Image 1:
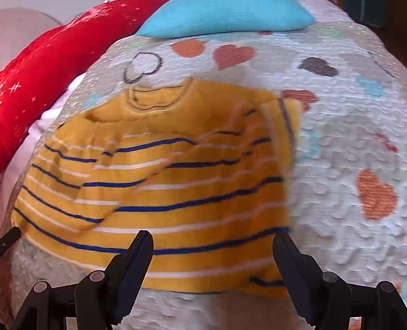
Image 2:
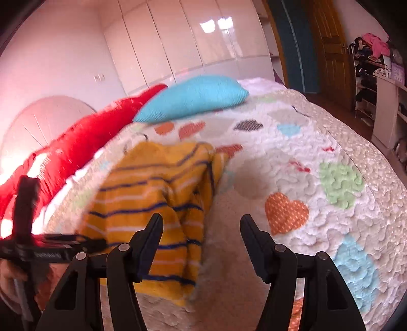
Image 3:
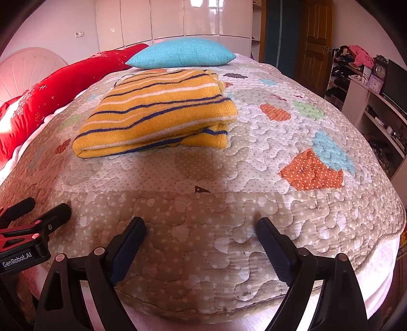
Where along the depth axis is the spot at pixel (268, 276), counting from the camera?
Somewhere near 87 millimeters.
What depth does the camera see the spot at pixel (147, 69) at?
541 millimeters.
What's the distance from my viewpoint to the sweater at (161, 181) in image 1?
About 195 millimeters from the camera.
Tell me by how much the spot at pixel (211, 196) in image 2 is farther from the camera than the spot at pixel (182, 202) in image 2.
It's 47 millimeters deeper.
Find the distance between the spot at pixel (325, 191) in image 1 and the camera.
Roughly 195 millimeters from the viewpoint.
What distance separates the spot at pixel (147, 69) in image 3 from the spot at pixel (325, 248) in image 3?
Around 771 millimeters.
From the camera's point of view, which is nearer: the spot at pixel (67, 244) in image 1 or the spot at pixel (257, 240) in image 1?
That would be the spot at pixel (257, 240) in image 1.
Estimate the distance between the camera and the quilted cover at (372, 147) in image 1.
The quilted cover at (372, 147) in image 1 sits about 206 millimeters away.
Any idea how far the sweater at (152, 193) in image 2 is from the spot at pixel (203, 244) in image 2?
Roughly 82 millimeters in a straight line.
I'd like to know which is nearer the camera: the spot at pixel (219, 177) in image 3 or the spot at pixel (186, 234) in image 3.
The spot at pixel (186, 234) in image 3 is nearer the lens.
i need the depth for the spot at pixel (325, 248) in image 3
Approximately 92 millimeters.
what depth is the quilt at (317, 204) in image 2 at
151 millimeters, roughly.
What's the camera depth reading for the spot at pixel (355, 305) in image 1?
Approximately 51 millimeters.
